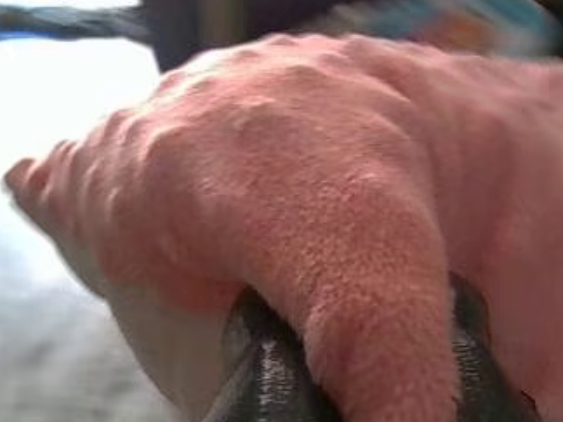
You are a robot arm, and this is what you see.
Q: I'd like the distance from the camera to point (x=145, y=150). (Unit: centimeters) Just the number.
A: 10.8
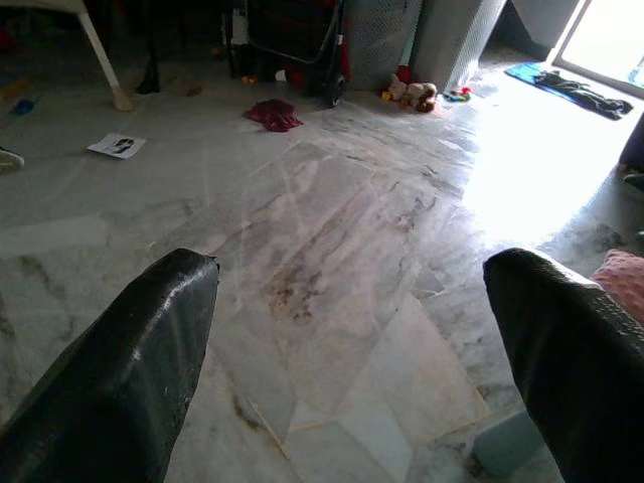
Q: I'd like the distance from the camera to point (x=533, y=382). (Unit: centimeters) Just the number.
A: 8.2
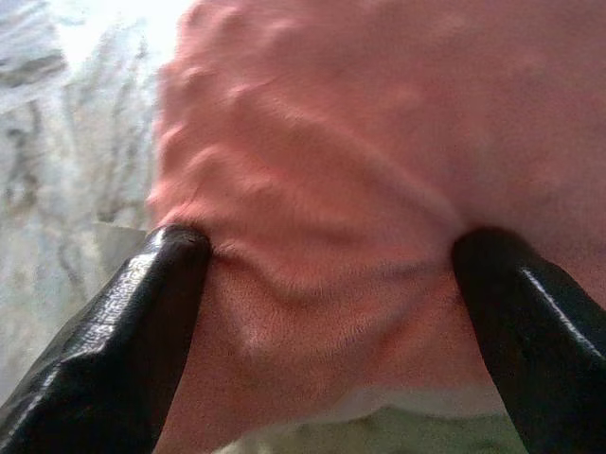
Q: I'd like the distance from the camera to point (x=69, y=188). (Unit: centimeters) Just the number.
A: 64.8
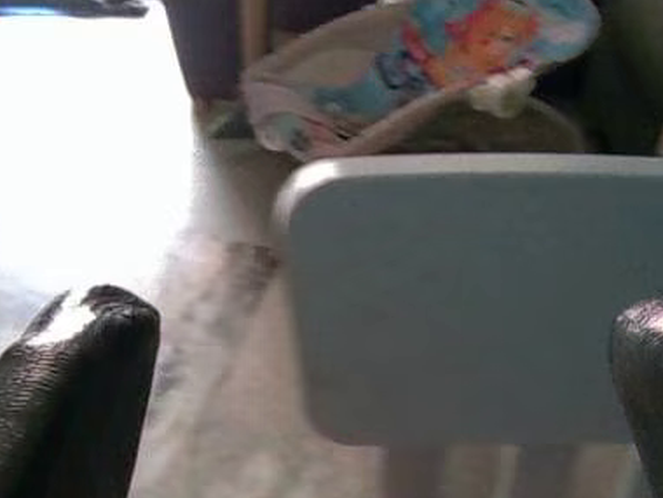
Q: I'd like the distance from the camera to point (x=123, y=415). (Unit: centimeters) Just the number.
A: 8.9
